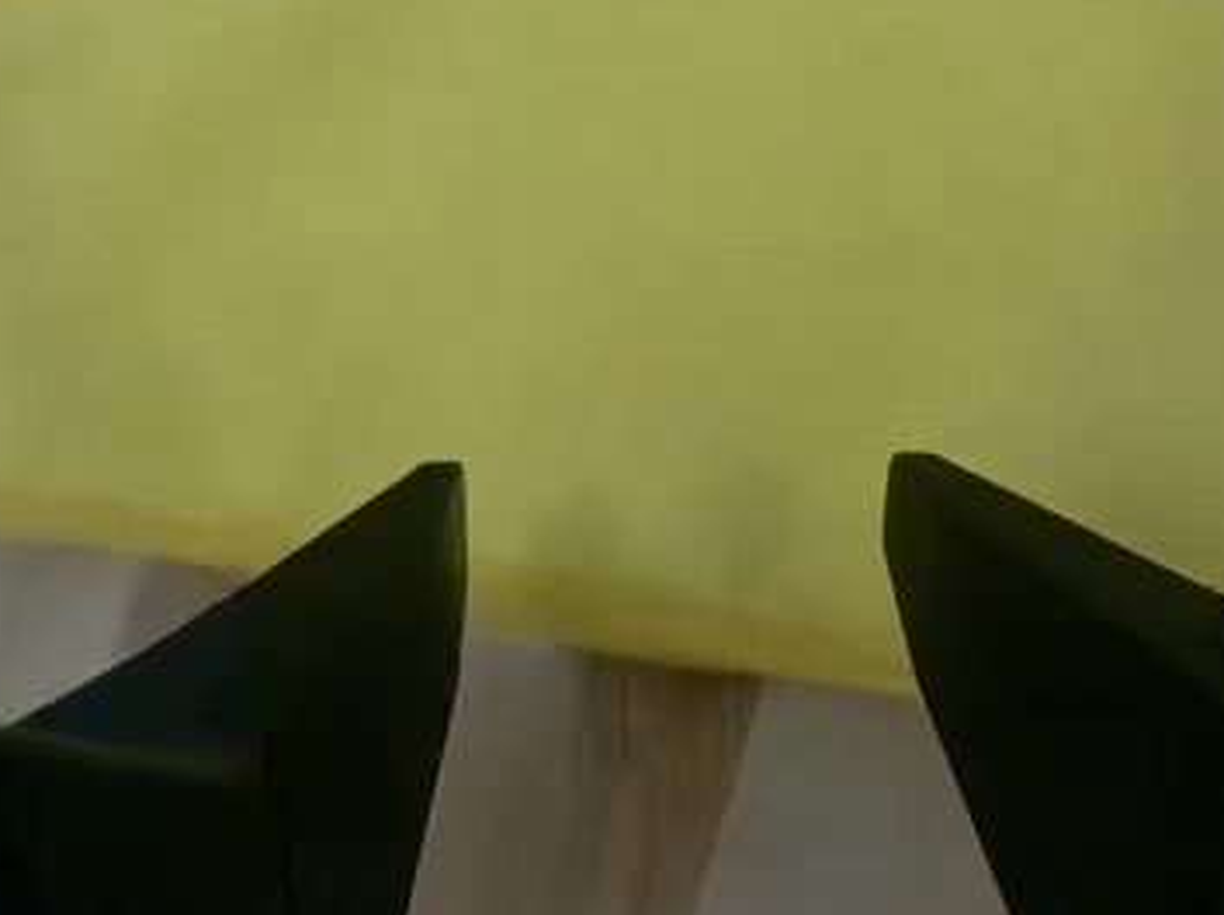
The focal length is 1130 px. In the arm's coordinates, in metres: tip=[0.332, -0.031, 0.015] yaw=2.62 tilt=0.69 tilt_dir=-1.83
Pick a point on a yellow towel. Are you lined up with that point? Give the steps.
Yellow towel: at (660, 91)
Spot straight below the gripper: (694, 537)
Offset right in the picture ≈ -0.002 m
Offset up in the picture ≈ 0.058 m
Picture right, in the arm's axes = (cos(yaw), sin(yaw)) = (cos(2.62), sin(2.62)) = (-0.867, 0.498)
Picture up, in the arm's axes = (-sin(yaw), cos(yaw)) = (-0.498, -0.867)
Move = offset right × picture right + offset up × picture up = -0.002 × (-0.867, 0.498) + 0.058 × (-0.498, -0.867) = (-0.027, -0.051) m
Goal = tip + move = (0.332, -0.031) + (-0.027, -0.051) = (0.305, -0.082) m
Distance to move = √((-0.027)² + (-0.051)²) = 0.058 m
Lined up (within 0.02 m)? 0.058 ≥ 0.02, so no
